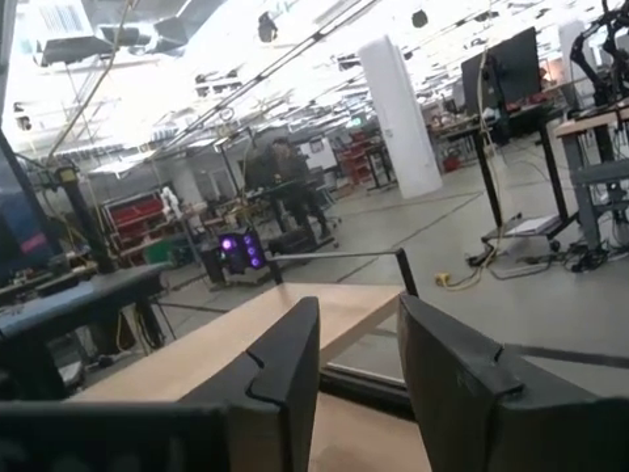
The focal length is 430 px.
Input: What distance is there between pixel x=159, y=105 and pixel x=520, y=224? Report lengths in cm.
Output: The direct distance between pixel x=159, y=105 and pixel x=520, y=224 works out to 351.7 centimeters.
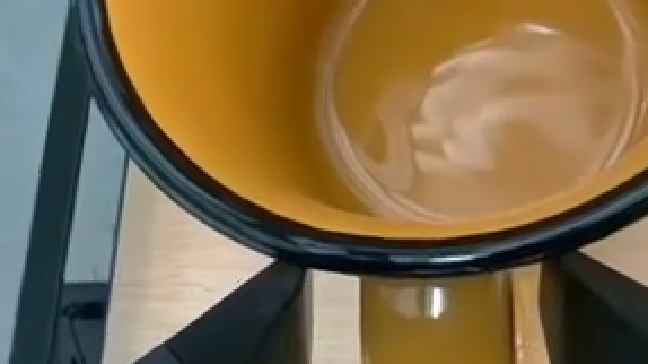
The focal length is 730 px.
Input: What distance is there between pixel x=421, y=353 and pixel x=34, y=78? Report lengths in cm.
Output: The direct distance between pixel x=421, y=353 and pixel x=34, y=78 works out to 135.7 centimeters.
